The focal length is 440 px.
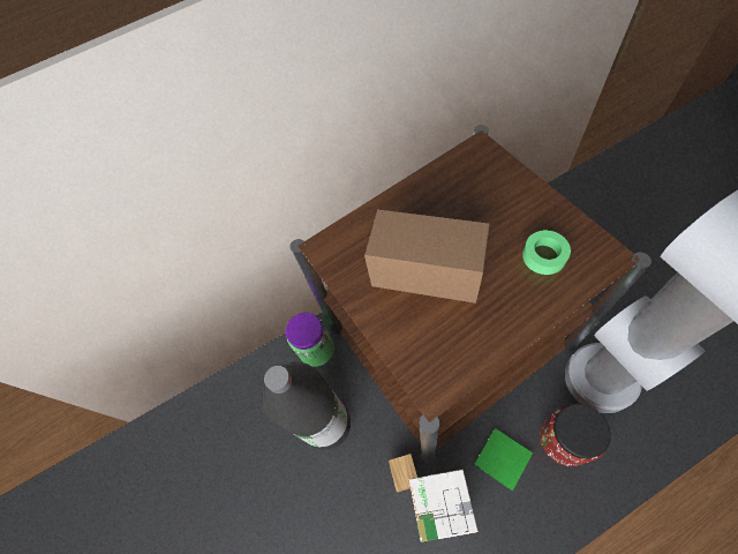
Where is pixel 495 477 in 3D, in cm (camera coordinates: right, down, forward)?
(20.7, 32.7, 72.8)

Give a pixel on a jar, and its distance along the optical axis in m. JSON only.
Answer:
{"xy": [309, 338], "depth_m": 0.770}

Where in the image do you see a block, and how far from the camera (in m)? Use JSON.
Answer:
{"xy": [403, 472], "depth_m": 0.714}

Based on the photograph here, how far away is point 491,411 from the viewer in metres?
0.785

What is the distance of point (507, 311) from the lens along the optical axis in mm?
537

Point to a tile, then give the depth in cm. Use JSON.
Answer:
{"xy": [503, 458], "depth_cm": 73.9}

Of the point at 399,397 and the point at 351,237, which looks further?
the point at 399,397

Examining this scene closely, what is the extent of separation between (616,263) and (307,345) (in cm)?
48.4

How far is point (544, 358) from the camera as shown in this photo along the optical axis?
2.668 ft

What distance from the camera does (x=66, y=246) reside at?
881 mm

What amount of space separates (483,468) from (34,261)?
3.026ft

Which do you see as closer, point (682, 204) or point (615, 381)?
point (615, 381)

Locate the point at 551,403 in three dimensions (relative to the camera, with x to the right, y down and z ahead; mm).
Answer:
(321, 222, 780)

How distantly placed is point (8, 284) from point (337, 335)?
657mm

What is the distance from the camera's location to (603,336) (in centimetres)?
62.4

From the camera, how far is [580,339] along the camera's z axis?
768 millimetres

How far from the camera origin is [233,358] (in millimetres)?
1572

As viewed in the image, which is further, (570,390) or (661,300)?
(570,390)

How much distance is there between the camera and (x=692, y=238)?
0.383 metres

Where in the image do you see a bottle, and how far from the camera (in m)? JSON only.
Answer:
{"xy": [305, 405], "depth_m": 0.570}

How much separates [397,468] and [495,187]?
463 millimetres
